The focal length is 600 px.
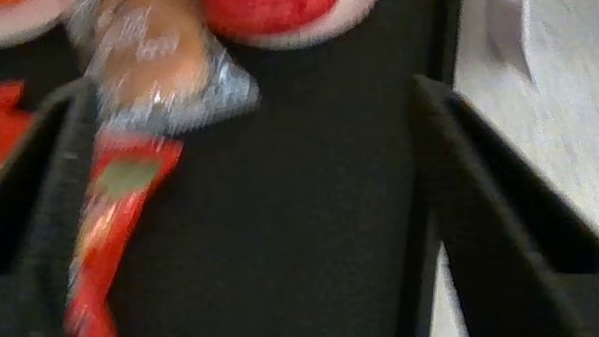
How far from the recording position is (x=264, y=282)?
0.918ft

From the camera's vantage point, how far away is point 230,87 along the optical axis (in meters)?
0.297

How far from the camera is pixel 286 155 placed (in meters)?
0.301

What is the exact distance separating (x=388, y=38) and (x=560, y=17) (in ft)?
0.288

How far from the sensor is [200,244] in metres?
0.283

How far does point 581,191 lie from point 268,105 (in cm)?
14.9

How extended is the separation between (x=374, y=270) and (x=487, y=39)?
0.134 meters

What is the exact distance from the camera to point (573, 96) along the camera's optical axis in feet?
1.026

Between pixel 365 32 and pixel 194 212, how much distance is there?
133 mm

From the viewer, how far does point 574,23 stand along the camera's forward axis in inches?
12.88

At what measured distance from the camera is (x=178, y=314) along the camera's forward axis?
0.271 meters

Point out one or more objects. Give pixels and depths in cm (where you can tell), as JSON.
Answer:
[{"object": "clear wrapper", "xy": [153, 45]}, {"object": "black tray", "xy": [279, 259], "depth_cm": 28.4}]

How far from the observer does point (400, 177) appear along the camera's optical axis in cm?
30.0

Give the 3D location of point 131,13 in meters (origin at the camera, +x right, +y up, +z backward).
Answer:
(-0.087, 0.080, -0.296)

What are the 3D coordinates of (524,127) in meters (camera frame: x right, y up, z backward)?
(0.106, 0.021, -0.307)
